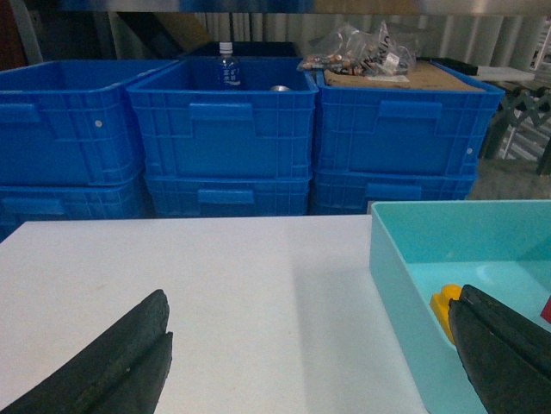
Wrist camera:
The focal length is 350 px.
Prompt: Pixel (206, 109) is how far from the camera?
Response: It's about 554 millimeters away.

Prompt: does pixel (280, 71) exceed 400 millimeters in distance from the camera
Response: yes

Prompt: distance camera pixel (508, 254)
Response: That's 502 millimeters.

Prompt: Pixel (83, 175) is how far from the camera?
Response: Around 588 millimeters.

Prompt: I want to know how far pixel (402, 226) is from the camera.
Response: Its depth is about 473 millimeters.

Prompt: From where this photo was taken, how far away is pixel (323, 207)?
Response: Close to 712 millimeters.

